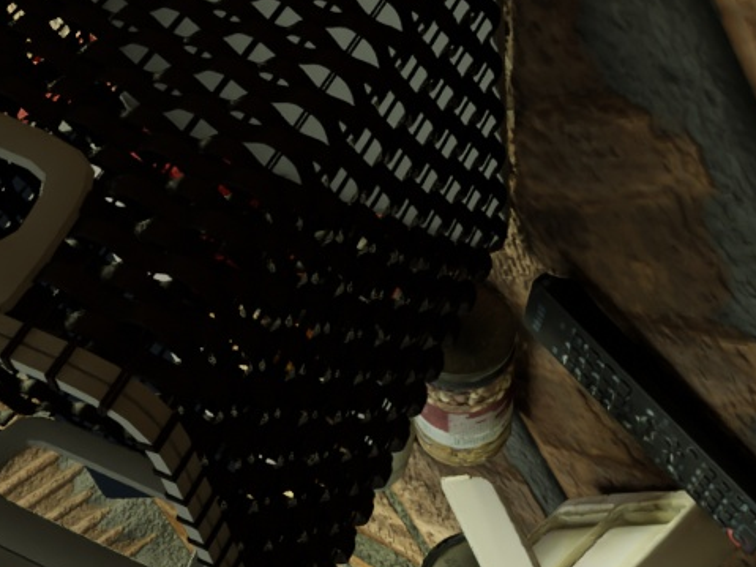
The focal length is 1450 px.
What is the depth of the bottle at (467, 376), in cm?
77.0
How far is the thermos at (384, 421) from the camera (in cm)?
92.2
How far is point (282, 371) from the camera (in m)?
0.911
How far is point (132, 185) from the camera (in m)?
0.846
